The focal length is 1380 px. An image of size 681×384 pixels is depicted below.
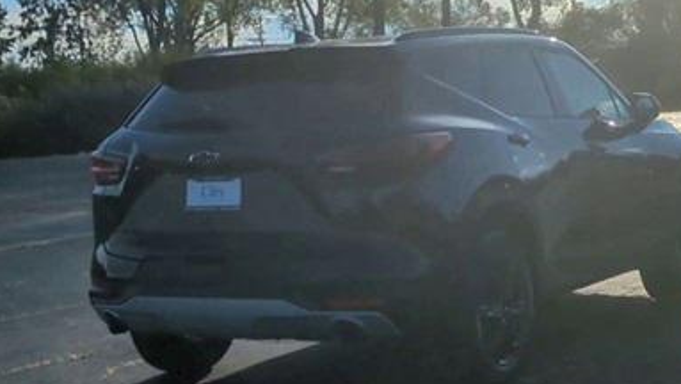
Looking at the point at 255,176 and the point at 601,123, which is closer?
the point at 255,176

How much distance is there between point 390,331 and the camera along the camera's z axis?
19.9ft

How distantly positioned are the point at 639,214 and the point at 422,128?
8.43 feet

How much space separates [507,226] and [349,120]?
3.55 feet

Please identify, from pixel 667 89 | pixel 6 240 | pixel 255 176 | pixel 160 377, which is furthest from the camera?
pixel 667 89

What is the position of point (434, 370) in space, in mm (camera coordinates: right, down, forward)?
(502, 953, 7298)

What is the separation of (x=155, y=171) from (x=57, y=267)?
612 centimetres

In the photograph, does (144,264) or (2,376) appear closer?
(144,264)

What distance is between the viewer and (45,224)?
16.1m

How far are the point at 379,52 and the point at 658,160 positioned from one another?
280 cm

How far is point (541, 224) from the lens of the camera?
7.05m

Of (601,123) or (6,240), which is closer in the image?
(601,123)

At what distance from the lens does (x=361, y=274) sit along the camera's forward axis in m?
6.01

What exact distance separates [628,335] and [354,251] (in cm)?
276

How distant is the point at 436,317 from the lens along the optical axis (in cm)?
616

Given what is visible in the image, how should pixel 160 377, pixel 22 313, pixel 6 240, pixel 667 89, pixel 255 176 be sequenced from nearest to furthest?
pixel 255 176, pixel 160 377, pixel 22 313, pixel 6 240, pixel 667 89

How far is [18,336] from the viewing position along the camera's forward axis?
29.0 ft

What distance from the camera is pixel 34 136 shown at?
4080 centimetres

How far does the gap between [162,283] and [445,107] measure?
157 cm

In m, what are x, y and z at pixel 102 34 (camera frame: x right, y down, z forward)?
(-13.22, -8.73, 77.26)

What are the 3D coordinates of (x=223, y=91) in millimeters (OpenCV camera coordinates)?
(-553, -473, 6529)

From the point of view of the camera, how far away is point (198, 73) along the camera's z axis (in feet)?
21.9

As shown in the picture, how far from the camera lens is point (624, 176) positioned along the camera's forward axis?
811 cm
